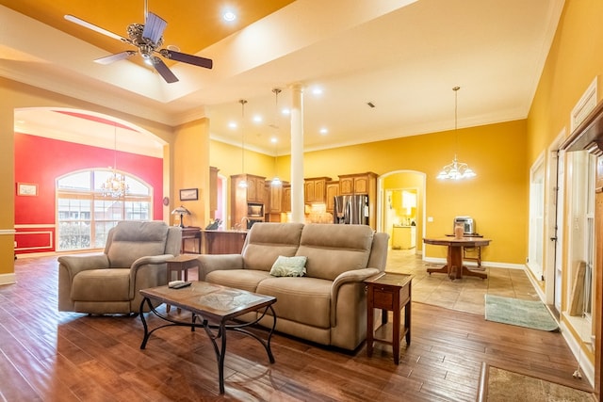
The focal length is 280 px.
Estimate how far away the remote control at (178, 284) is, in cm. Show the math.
Opposite edges: (167, 284), (191, 284)
Actual size across the line of sight ≈ 21.9 cm
Size in the image = 191 − 167 = 24 px
Distance from the camera = focal length × actual size ÷ size in the image = 280 × 21.9 ÷ 24 = 255.5 cm
